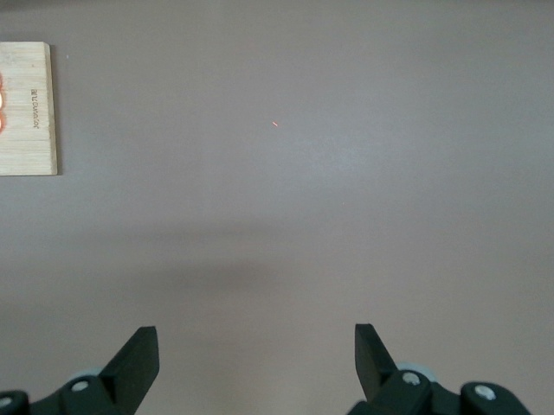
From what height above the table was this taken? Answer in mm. 632 mm
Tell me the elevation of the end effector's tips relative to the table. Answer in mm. 473 mm
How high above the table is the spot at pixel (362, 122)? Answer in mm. 0 mm
